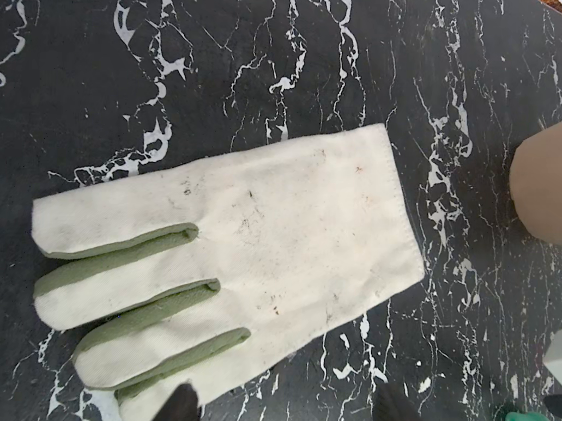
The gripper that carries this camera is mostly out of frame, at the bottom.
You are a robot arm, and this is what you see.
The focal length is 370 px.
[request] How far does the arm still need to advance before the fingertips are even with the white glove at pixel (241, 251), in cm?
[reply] Around 13.6 centimeters to go.
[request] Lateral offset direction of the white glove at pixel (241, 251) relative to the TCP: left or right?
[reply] Going by the photo, left.
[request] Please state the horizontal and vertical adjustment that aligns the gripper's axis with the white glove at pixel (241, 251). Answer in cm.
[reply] It's 3.2 centimeters left and 4.9 centimeters down.
